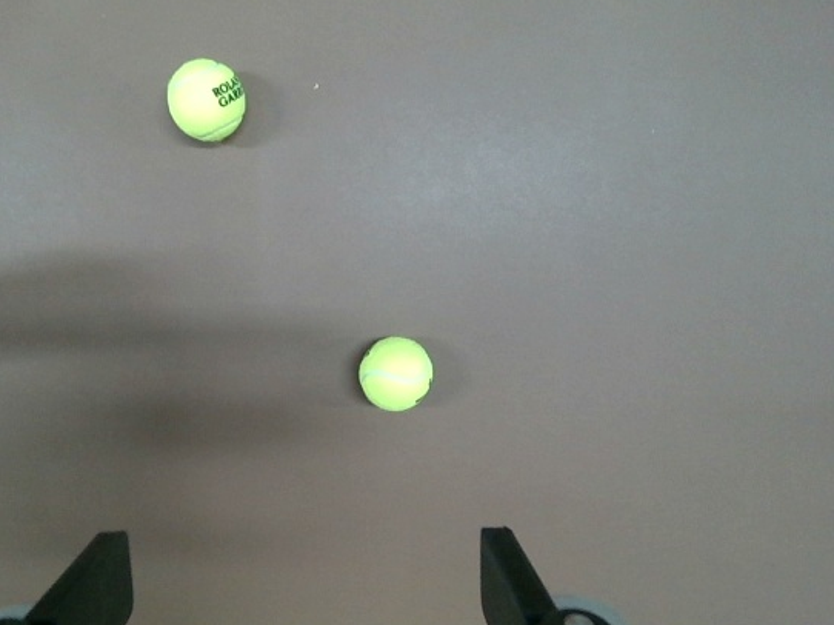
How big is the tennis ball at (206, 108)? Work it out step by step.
True size ~ 6.7 cm
Opposite edges: (206, 59), (206, 140)
Apparent size = 140 - 59 = 81 px
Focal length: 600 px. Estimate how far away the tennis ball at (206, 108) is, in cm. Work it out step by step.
Depth = focal length * true size / apparent size = 600 * 6.7 / 81 = 49.6 cm
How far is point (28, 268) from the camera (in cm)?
58.8
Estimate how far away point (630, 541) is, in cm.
60.3
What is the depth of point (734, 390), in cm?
57.8
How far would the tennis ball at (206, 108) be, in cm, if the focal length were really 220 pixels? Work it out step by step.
Depth = focal length * true size / apparent size = 220 * 6.7 / 81 = 18.2 cm
